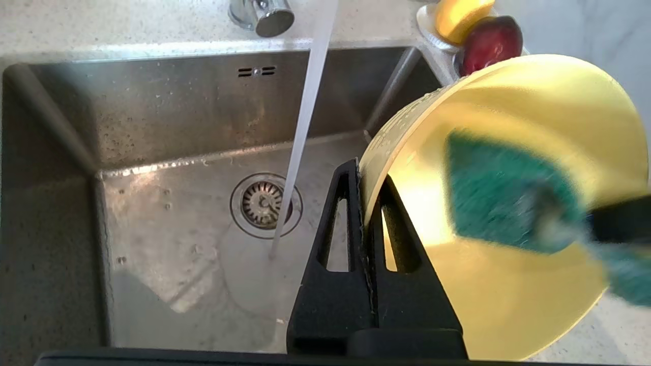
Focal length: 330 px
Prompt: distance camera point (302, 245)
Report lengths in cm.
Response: ~52.1 centimeters

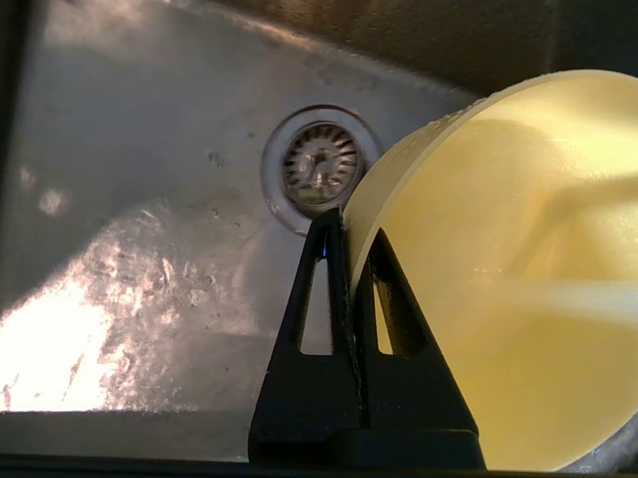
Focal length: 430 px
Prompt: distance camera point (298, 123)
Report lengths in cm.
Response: ~35.8 centimeters

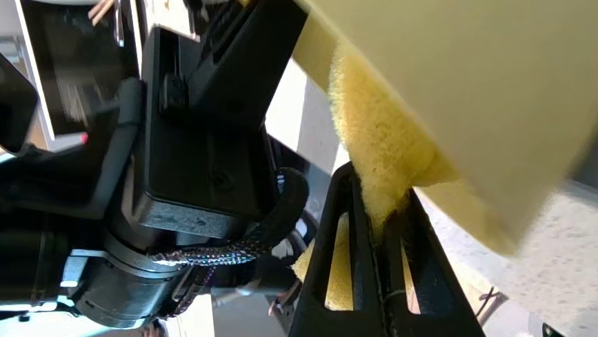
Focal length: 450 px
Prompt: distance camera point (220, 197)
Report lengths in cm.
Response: ~16.0 centimeters

